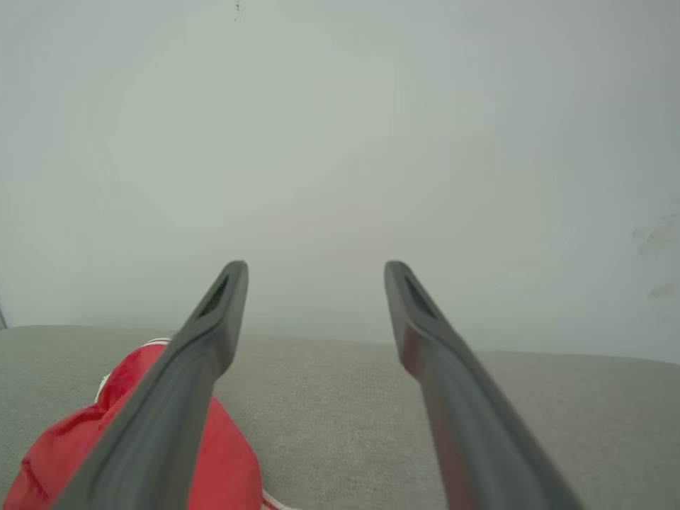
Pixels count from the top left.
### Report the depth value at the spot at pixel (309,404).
~35.0cm

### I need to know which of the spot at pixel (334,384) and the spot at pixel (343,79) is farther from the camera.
the spot at pixel (343,79)

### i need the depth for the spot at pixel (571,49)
~49.2cm

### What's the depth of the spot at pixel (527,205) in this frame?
~55.6cm

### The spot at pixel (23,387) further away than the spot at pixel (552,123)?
no

